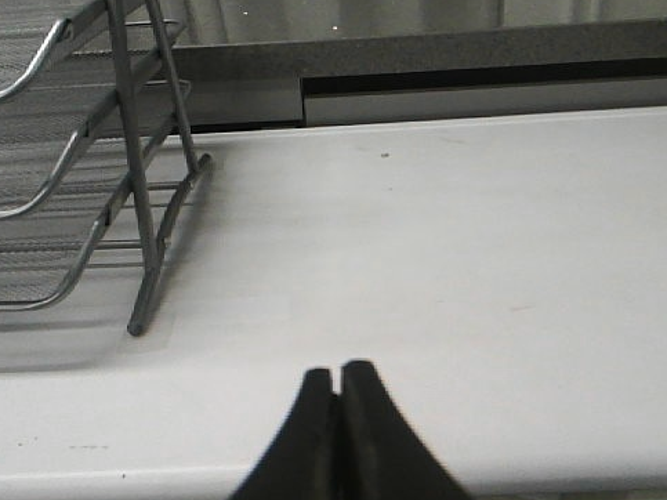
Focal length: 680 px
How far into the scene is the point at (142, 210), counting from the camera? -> 471 mm
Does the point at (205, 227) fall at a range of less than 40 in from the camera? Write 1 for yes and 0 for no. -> 1
